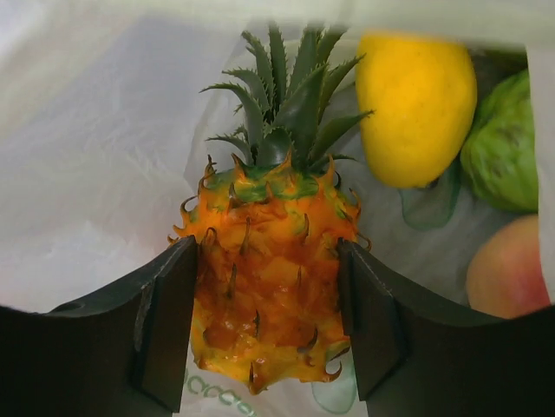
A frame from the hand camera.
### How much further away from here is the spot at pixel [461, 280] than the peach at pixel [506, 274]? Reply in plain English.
The spot at pixel [461, 280] is 5.3 centimetres farther back.

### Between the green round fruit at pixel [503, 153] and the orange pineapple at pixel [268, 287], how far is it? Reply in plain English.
approx 11.4 centimetres

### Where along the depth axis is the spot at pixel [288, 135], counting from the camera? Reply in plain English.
The camera is 13.4 centimetres from the spot at pixel [288, 135].

